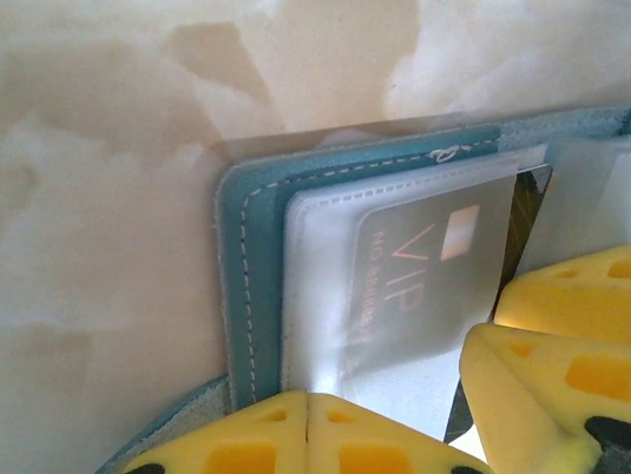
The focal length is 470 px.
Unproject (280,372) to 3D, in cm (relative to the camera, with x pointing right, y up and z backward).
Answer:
(-0.7, -2.6, -8.8)

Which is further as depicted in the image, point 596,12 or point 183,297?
point 596,12

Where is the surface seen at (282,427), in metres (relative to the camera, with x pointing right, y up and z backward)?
(-0.005, -0.031, -0.075)

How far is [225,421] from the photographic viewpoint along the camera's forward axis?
0.077 m

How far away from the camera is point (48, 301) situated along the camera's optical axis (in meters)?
0.063

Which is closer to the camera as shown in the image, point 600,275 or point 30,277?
point 30,277

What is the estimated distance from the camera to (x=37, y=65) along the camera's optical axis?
0.167 feet

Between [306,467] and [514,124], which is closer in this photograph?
[306,467]

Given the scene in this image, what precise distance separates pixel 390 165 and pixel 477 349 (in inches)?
1.81

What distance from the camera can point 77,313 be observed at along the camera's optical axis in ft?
0.216

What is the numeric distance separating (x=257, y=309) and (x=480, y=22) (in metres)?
0.063

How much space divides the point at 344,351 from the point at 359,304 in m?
0.011

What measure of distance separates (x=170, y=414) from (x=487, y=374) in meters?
0.062

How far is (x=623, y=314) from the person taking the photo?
3.93 inches

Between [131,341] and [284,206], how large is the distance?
1.28 inches

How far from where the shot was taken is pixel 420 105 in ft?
0.271

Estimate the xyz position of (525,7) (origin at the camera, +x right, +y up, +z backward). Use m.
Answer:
(0.038, 0.042, -0.085)

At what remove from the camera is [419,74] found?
7.9 cm

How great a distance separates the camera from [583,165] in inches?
4.14

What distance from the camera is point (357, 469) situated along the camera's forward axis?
0.240 ft

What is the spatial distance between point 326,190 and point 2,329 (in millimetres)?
50
